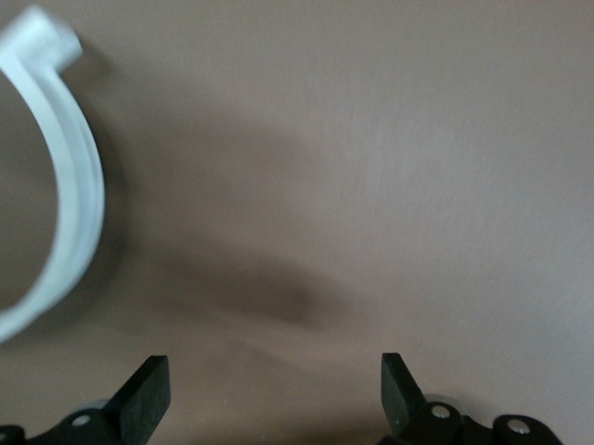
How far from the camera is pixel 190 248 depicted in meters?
0.18

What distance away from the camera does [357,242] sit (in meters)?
0.19

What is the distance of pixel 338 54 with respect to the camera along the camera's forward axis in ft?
0.54

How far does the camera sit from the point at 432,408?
10.5 centimetres

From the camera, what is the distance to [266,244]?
7.20 inches

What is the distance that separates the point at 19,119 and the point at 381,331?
206 millimetres

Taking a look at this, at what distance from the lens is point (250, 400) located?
203 mm

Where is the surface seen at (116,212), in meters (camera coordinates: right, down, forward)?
(-0.088, -0.007, 0.173)

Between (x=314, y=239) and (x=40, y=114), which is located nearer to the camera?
(x=40, y=114)

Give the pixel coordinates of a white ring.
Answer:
(70, 177)

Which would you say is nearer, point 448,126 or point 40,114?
point 40,114

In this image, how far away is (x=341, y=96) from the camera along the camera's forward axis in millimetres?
169

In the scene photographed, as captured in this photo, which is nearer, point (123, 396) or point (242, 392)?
point (123, 396)

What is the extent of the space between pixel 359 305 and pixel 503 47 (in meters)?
0.15

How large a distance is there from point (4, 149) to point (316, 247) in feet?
0.50

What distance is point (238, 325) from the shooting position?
192 mm

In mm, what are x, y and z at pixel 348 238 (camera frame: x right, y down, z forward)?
(25, 6, 186)

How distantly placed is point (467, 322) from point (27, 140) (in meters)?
0.24
